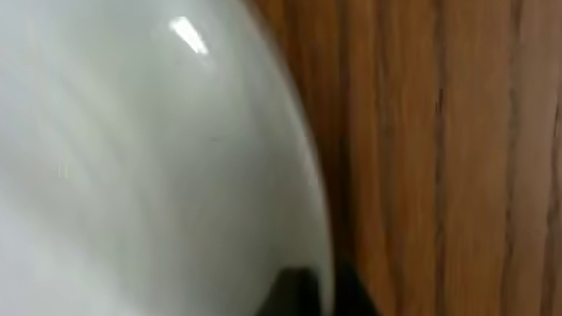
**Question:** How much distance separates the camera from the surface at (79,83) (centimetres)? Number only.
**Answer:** 9.1

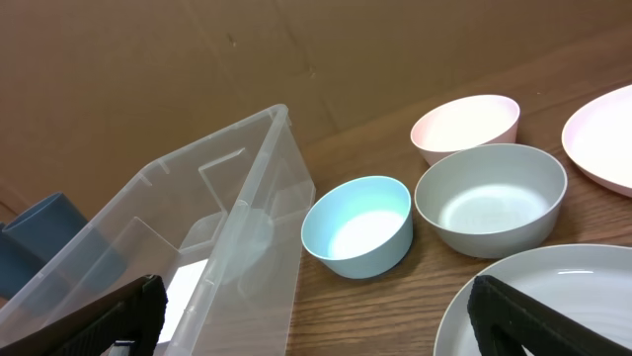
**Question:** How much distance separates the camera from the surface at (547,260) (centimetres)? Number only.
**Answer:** 23.8

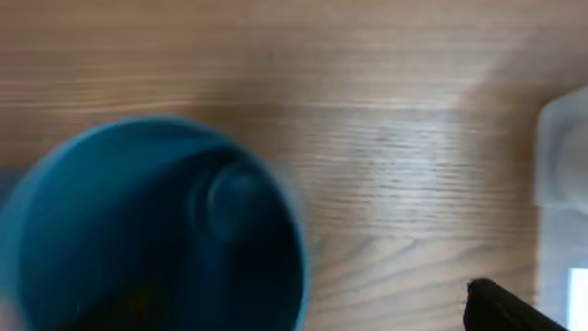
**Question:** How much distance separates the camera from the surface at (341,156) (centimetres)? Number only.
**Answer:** 29.7

